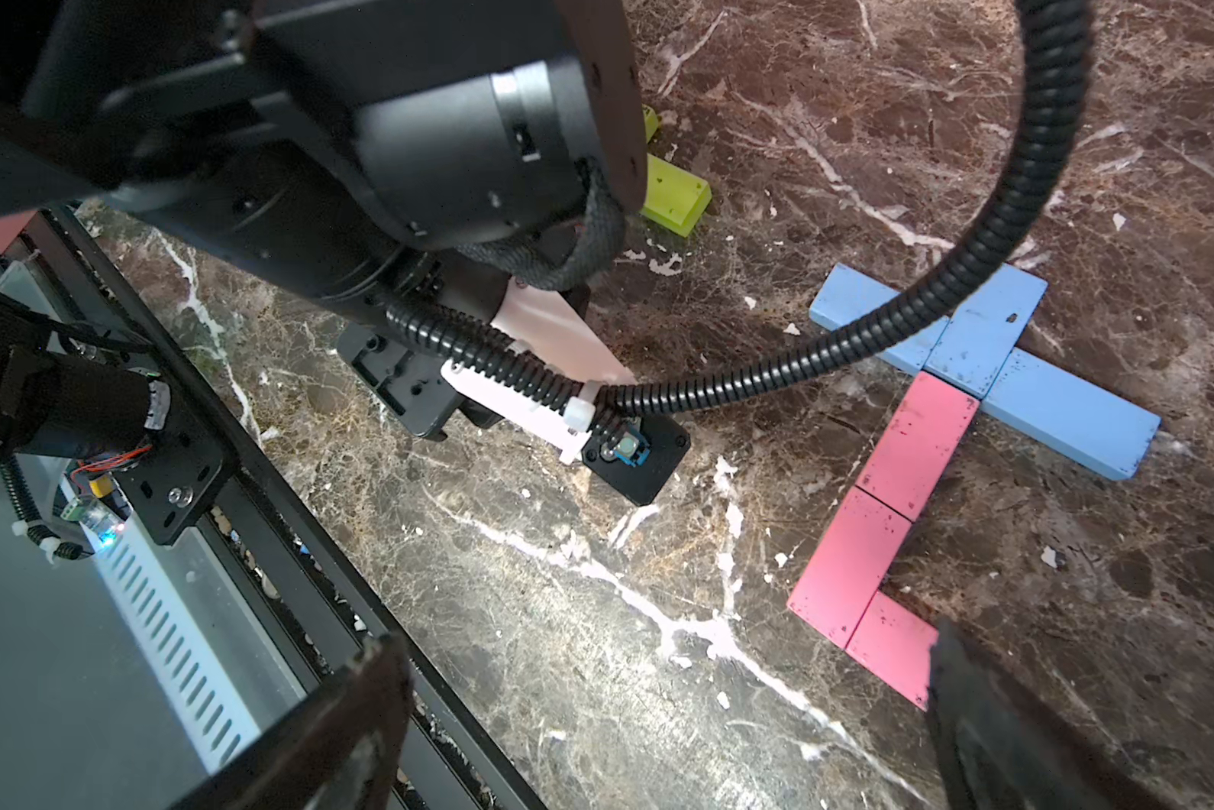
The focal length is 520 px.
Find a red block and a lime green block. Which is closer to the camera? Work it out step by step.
Red block: at (857, 547), depth ≈ 23.2 cm
Lime green block: at (679, 193), depth ≈ 30.6 cm
Depths: 23.2 < 30.6
Closer: red block
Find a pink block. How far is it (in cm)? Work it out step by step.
Location: (903, 468)
Endpoints: (885, 503), (950, 385)
Size in pixels = √((950 − 885)² + (503 − 385)²) = 135 px
Real size ≈ 6.0 cm
Distance from the camera = focal length × real size / size in pixels = 520 × 6.0 / 135 = 23.1 cm
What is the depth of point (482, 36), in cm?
9.1
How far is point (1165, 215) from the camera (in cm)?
24.9
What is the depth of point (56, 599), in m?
0.367
